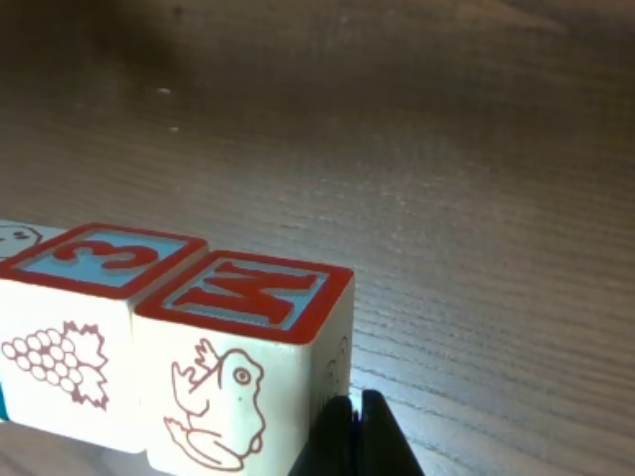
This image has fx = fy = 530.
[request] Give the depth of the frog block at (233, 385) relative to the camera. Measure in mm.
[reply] Roughly 78 mm.
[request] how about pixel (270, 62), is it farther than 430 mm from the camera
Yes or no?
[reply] No.
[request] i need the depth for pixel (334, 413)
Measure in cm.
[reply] Roughly 8 cm.
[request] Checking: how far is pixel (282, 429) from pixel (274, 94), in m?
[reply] Roughly 0.17 m.
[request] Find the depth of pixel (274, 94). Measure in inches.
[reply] Roughly 9 in.
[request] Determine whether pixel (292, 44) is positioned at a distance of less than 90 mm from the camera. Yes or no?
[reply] No.
